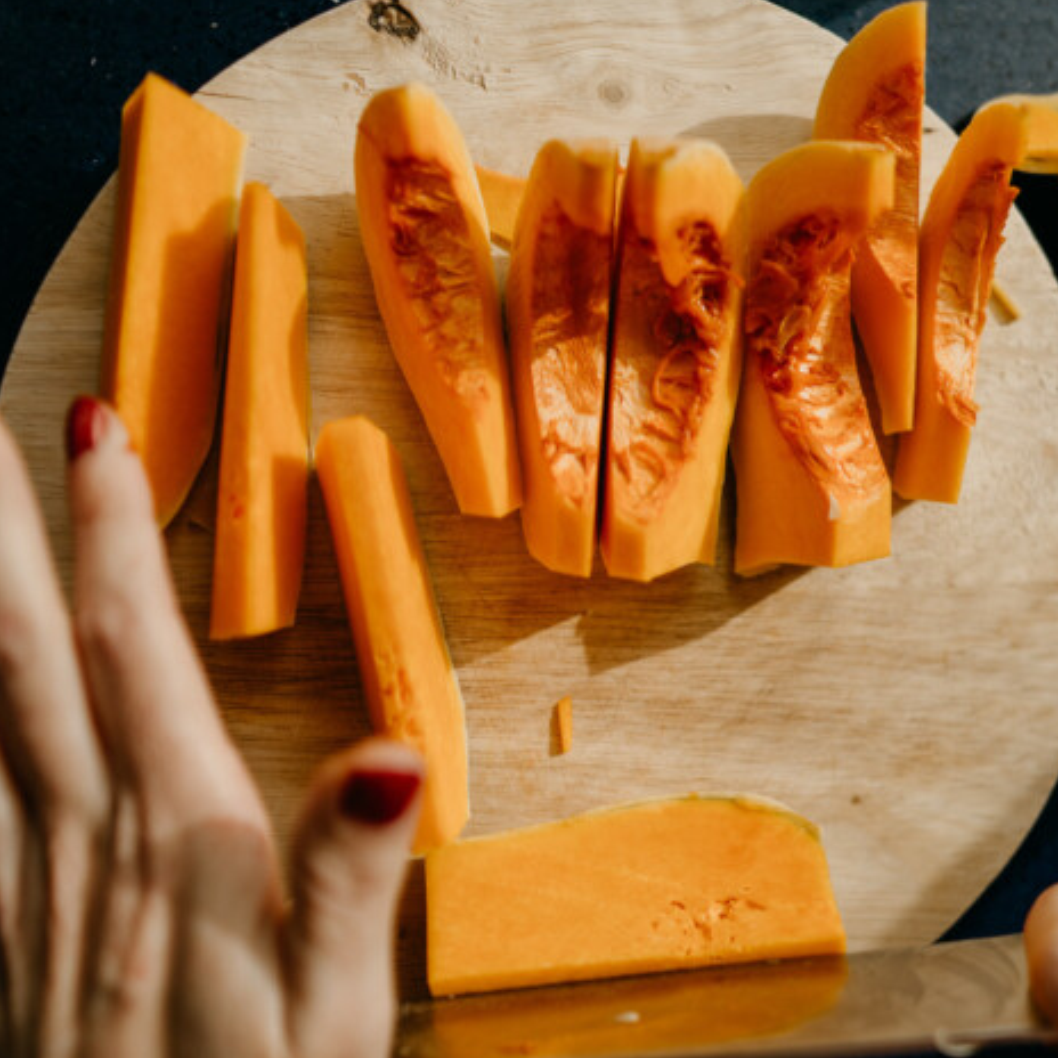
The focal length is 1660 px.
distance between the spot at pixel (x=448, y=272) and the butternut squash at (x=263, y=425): 6.5 centimetres.
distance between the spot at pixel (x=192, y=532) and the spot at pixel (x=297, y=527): 3.0 centimetres.
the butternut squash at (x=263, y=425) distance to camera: 44.9 centimetres.
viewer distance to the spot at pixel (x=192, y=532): 46.6 centimetres.
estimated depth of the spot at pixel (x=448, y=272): 45.4 centimetres.
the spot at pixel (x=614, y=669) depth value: 47.9 centimetres.
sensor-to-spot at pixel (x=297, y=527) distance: 46.2 centimetres.
